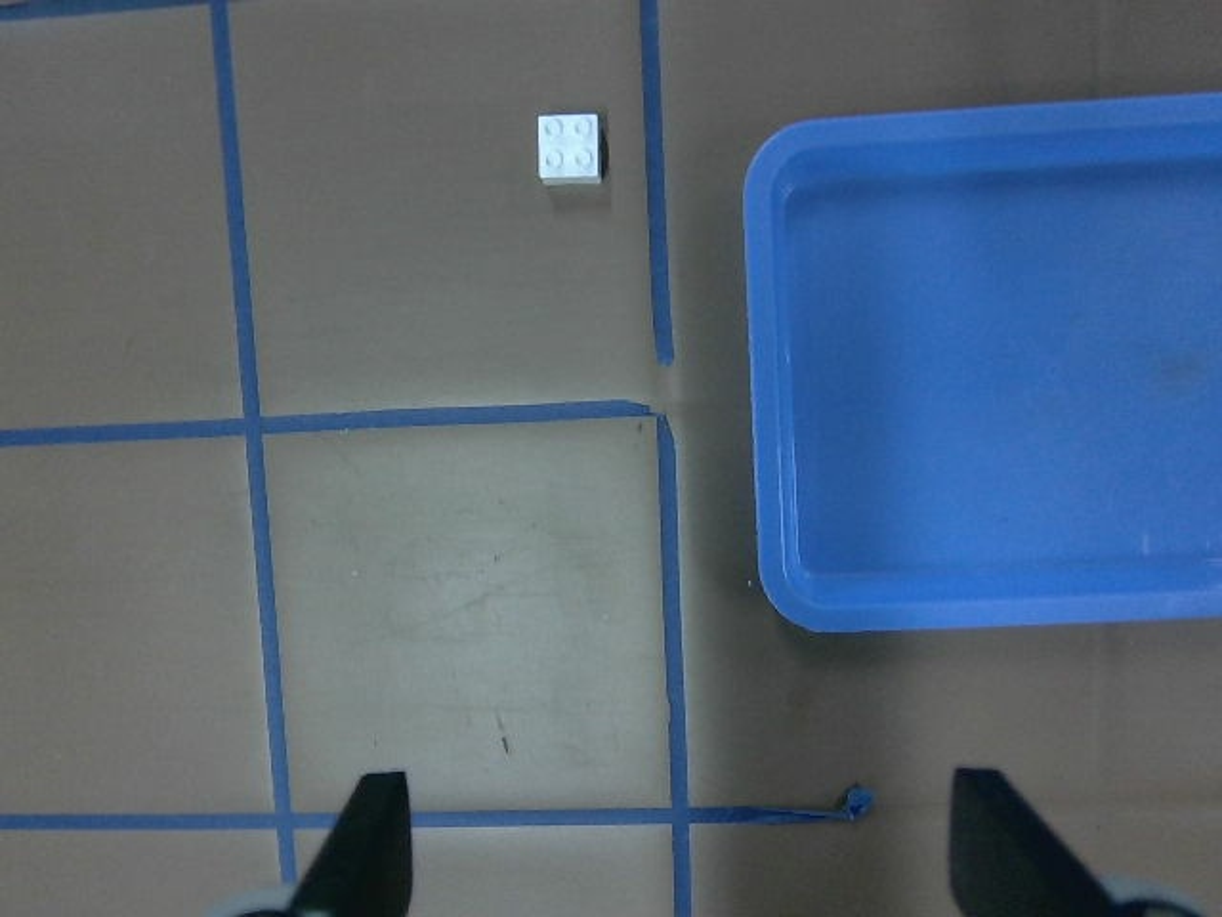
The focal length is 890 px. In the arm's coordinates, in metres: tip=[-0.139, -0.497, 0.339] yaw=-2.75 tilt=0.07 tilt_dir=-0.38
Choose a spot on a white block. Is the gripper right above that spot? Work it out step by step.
White block: at (569, 153)
Spot straight below the gripper: (673, 521)
Error right in the image ≈ -0.053 m
Error up in the image ≈ 0.206 m
Image right, in the arm's axes = (cos(yaw), sin(yaw)) = (cos(-2.75), sin(-2.75)) = (-0.924, -0.382)
Image up, in the arm's axes = (-sin(yaw), cos(yaw)) = (0.382, -0.924)
Move = error right * image right + error up * image up = -0.053 * (-0.924, -0.382) + 0.206 * (0.382, -0.924) = (0.128, -0.170) m
New position = tip + move = (-0.139, -0.497) + (0.128, -0.170) = (-0.011, -0.667) m
Length of the move = sqrt(0.128^2 + (-0.170)^2) = 0.213 m
Lined up (within 0.02 m)? 0.213 >= 0.02, so no
